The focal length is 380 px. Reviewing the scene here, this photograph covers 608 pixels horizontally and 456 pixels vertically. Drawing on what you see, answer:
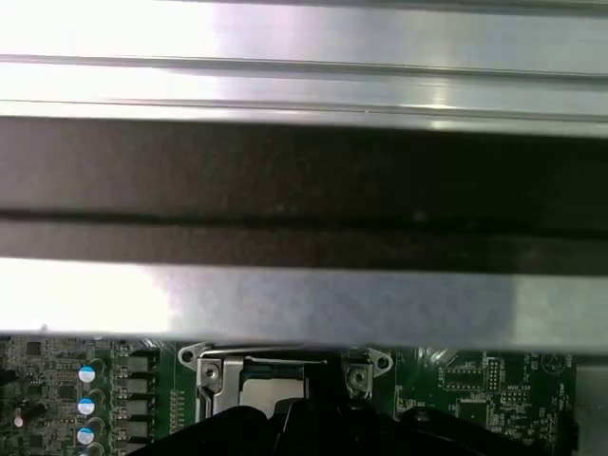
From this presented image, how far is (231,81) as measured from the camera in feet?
0.665

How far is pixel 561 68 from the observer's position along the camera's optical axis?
20.3cm

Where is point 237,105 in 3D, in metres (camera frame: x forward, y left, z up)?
(0.202, 0.034, 0.068)

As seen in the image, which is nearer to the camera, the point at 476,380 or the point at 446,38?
the point at 476,380

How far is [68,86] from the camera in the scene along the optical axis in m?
0.200

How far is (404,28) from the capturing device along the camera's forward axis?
203mm

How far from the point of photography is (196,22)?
20.1 cm

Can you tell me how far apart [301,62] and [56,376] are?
202mm

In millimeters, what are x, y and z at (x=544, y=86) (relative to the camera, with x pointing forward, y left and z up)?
(203, -132, 79)

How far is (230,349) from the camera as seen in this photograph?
17.8 centimetres

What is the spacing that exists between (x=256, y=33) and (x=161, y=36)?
0.166 ft

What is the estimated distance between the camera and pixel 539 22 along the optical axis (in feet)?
0.665

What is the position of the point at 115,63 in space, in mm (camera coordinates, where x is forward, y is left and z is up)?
(201, 100, 91)

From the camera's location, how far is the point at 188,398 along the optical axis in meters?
0.181

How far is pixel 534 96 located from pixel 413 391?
0.169m

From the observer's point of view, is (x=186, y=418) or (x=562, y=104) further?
(x=562, y=104)

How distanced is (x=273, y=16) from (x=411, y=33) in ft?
0.248

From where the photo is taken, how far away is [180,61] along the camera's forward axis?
0.202m

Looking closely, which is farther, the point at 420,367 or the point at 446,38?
the point at 446,38

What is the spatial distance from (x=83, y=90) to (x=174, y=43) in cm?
5.5

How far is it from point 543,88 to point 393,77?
82 millimetres
